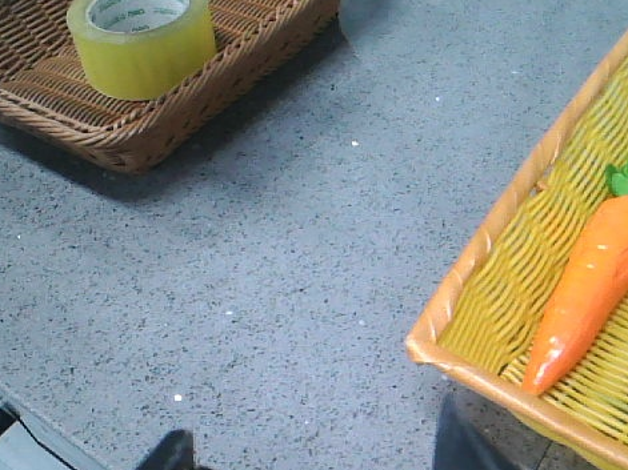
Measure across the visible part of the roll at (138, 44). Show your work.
Real size: about 10.5 cm
Edge pixels: (75, 44), (215, 44)
Apparent size = 215 - 75 = 140 px
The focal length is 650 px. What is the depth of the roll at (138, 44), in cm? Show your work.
Distance from the camera = focal length * real size / apparent size = 650 * 10.5 / 140 = 48.8 cm
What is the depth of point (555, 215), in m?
0.374
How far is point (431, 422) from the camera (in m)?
0.341
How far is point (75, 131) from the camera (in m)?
0.417
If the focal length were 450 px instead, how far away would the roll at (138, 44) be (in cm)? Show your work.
Distance from the camera = focal length * real size / apparent size = 450 * 10.5 / 140 = 33.8 cm
